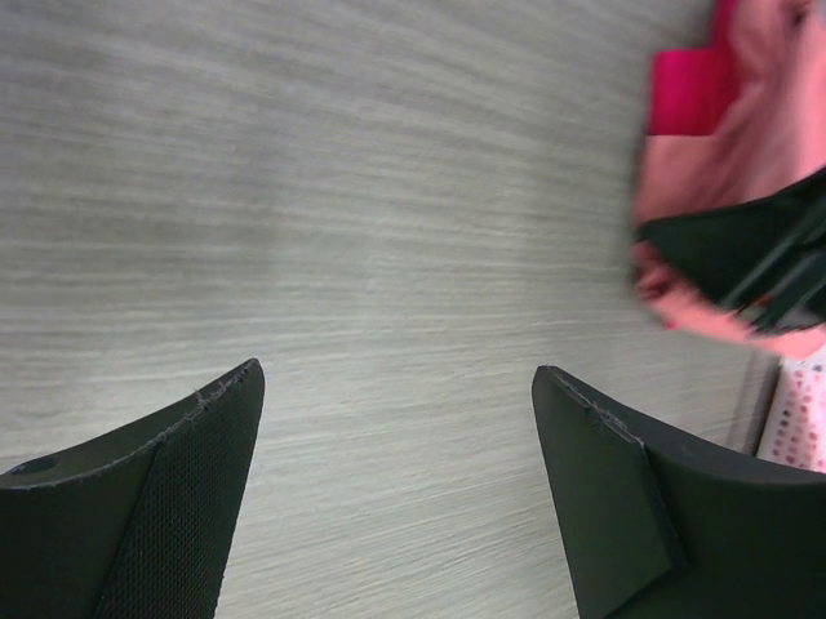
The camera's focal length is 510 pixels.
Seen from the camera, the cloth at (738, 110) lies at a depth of 31.0 cm.
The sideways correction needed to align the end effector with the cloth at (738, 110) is 20.6 cm right.
